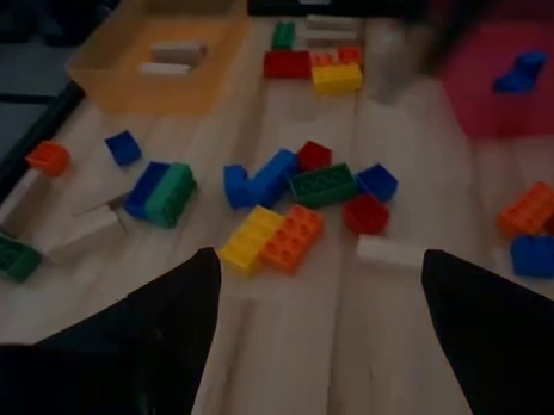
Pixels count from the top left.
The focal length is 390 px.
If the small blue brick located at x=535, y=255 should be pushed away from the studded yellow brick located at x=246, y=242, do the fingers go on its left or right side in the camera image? Left
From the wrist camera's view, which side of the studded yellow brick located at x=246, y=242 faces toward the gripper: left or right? Right
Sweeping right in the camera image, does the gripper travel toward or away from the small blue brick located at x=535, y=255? Toward
